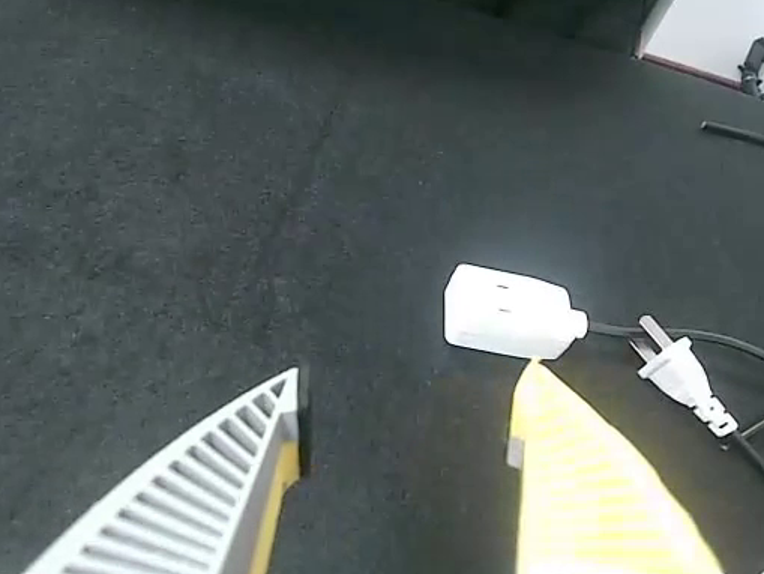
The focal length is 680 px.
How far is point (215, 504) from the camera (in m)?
0.09
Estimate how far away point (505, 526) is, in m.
0.23
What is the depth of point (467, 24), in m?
0.41
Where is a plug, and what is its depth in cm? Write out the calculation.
Position in the image: (503, 313)
Edges: (444, 301), (585, 330)
Size in pixels = √((585 − 444)² + (330 − 301)²) = 144 px
Real size ≈ 5.7 cm
Depth = focal length × real size / size in pixels = 680 × 5.7 / 144 = 26.9 cm
